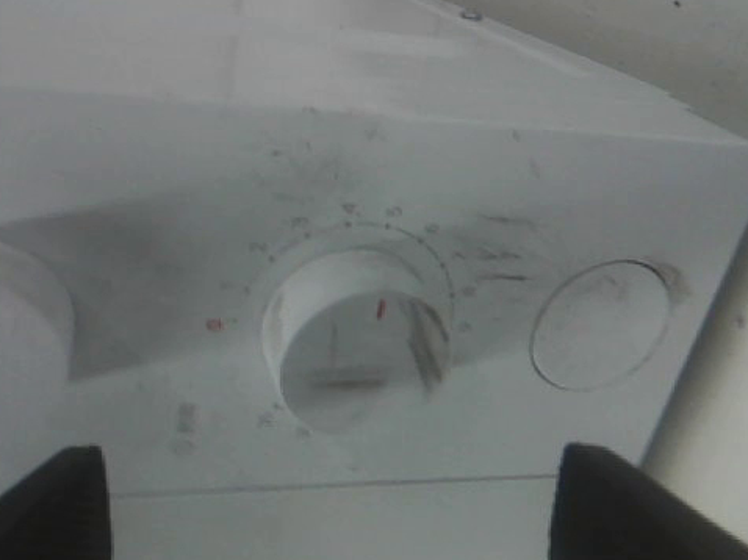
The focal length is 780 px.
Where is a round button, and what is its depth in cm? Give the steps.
Position in the image: (603, 321)
Opposite edges: (532, 359), (668, 292)
Apparent span = √((668 − 532)² + (359 − 292)²) = 152 px
Real span ≈ 3.5 cm
Depth = focal length × real span / apparent span = 780 × 3.5 / 152 = 18.0 cm
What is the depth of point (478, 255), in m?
0.167
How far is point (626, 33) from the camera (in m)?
0.255
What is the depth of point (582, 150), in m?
0.161
